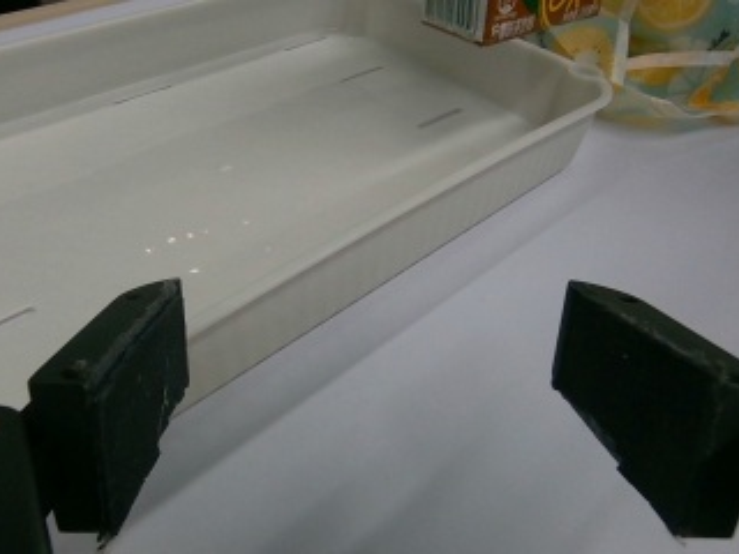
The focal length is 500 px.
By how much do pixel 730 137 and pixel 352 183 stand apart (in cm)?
22.1

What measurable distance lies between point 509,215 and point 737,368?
0.17 meters

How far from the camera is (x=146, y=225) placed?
21.0 centimetres

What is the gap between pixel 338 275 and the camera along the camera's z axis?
0.561ft

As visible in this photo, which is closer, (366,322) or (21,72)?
(366,322)

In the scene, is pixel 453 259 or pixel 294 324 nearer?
pixel 294 324

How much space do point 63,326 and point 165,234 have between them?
0.06 m

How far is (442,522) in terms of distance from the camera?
0.473ft

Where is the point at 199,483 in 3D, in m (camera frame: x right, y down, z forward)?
(-0.050, 0.061, 0.144)

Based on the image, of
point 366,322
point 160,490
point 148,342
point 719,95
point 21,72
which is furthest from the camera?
point 719,95

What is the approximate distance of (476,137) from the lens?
0.894 feet

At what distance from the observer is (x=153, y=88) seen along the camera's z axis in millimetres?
280

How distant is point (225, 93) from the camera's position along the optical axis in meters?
0.28

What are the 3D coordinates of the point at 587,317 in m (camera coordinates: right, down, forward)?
(0.033, 0.006, 0.078)

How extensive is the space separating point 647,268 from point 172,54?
27.3cm

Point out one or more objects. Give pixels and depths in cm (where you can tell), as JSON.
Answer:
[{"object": "white tray", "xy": [486, 162], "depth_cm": 19.6}, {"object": "yellow-orange carton", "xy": [479, 19]}, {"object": "white table", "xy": [486, 382], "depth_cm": 17.7}]

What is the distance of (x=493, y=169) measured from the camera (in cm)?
20.0

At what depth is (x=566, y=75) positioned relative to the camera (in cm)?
25.4
